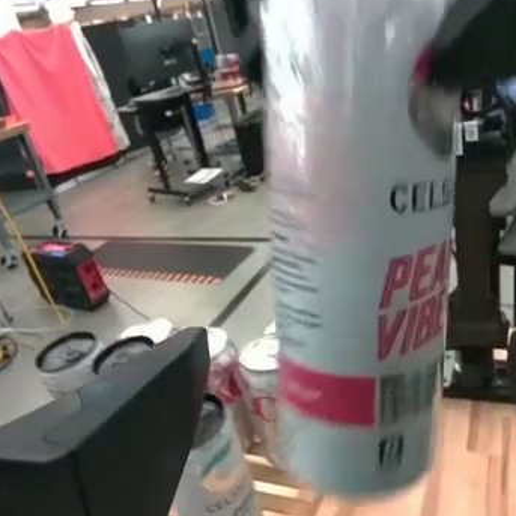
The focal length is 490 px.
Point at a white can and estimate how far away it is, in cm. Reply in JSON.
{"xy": [357, 127], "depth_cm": 12.5}
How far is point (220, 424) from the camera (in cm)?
32.0
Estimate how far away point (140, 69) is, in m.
3.708
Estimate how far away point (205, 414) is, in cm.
32.8
